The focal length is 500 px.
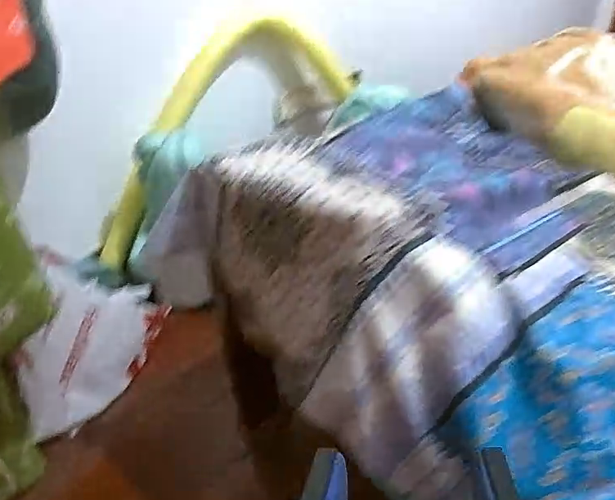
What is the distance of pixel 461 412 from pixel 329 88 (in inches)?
42.98

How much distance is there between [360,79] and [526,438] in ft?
4.35

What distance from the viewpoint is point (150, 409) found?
854mm

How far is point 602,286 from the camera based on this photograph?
39.3 cm

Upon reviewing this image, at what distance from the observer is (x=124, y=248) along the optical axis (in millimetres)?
1075

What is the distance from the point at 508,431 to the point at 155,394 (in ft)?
2.33

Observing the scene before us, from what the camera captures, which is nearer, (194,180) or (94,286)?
(194,180)

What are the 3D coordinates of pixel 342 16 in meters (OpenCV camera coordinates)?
(0.067, -0.656, 1.301)

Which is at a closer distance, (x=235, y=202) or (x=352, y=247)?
(x=352, y=247)

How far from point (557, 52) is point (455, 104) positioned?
10.04 inches

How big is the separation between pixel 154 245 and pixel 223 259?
0.319ft

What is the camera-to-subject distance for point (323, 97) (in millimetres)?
1348

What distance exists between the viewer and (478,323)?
36.2 cm

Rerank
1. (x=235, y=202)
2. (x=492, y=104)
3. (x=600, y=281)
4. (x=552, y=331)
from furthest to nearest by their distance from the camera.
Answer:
(x=492, y=104), (x=235, y=202), (x=600, y=281), (x=552, y=331)

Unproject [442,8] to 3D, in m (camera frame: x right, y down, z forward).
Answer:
(0.414, -0.850, 1.552)

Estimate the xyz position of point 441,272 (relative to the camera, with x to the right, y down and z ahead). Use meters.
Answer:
(0.102, 0.016, 0.375)

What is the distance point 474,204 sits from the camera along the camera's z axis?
1.447 ft

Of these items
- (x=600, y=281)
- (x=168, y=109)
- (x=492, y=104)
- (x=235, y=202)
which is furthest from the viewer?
(x=168, y=109)

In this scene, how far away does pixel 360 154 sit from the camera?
1.655 feet

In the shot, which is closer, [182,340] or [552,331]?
[552,331]

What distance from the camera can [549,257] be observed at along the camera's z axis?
1.400ft

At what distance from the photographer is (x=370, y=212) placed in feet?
1.34

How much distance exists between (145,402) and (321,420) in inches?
21.77
